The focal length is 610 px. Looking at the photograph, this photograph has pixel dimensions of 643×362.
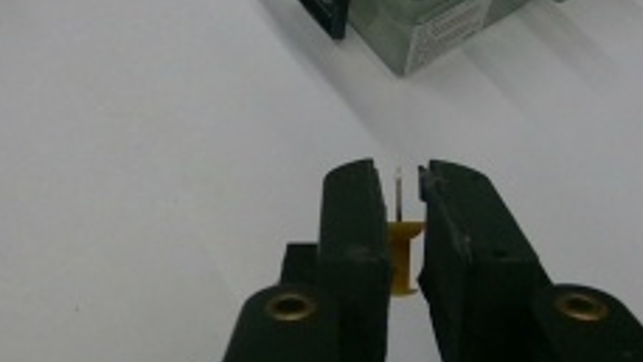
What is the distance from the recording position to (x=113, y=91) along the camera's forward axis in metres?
0.211

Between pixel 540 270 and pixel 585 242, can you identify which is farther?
pixel 585 242

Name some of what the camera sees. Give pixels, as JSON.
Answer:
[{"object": "small yellow pushpin", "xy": [402, 256]}]

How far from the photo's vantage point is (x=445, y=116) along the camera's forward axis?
205 millimetres

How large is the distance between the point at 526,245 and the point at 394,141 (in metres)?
0.124

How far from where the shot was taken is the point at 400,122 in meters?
0.204

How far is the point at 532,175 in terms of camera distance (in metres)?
0.195

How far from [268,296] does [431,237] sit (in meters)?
0.032

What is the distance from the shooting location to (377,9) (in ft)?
0.629

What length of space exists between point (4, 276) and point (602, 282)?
17.7 centimetres

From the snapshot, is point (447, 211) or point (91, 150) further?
point (91, 150)

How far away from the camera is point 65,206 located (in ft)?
0.633

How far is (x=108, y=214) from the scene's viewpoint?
19.1 centimetres

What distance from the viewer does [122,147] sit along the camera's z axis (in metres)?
0.202

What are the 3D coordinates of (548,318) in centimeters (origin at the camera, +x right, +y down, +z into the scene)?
(2.6, 1.6, 6.9)

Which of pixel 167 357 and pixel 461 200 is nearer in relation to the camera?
pixel 461 200

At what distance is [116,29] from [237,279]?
10.5 cm

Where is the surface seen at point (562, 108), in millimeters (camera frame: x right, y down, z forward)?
(83, -25, 205)
